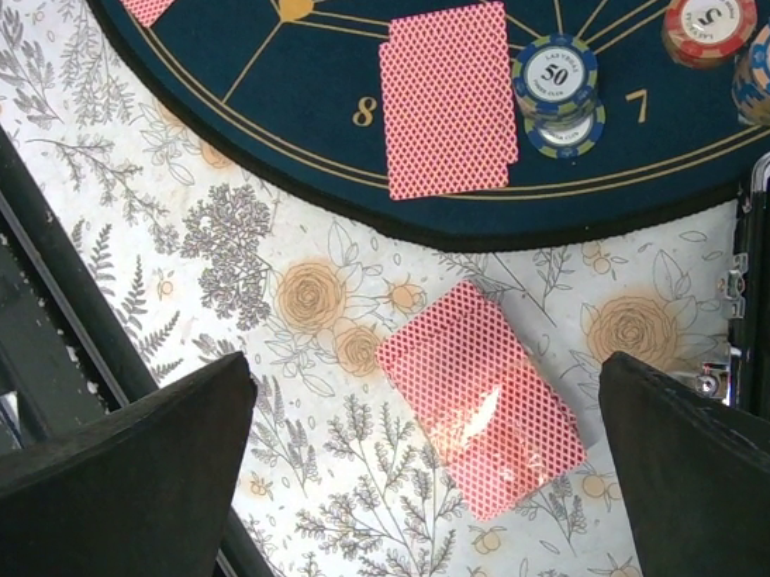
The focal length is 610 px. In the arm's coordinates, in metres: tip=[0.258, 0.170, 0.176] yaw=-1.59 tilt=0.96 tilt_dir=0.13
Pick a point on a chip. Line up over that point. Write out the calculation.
Chip: pixel (710, 23)
Going straight down, the gripper lands at: (496, 349)
Gap right in the image ≈ 0.104 m
Gap up in the image ≈ 0.153 m
Image right, in the arm's axes = (cos(yaw), sin(yaw)) = (cos(-1.59), sin(-1.59)) = (-0.019, -1.000)
Image up, in the arm's axes = (-sin(yaw), cos(yaw)) = (1.000, -0.019)
Move = gap right × image right + gap up × image up = 0.104 × (-0.019, -1.000) + 0.153 × (1.000, -0.019) = (0.151, -0.107) m
Target = tip + move = (0.258, 0.170) + (0.151, -0.107) = (0.409, 0.063) m
Length of the move = √(0.151² + (-0.107)²) = 0.185 m
Lined up to begin with (within 0.02 m)? 0.185 ≥ 0.02, so no
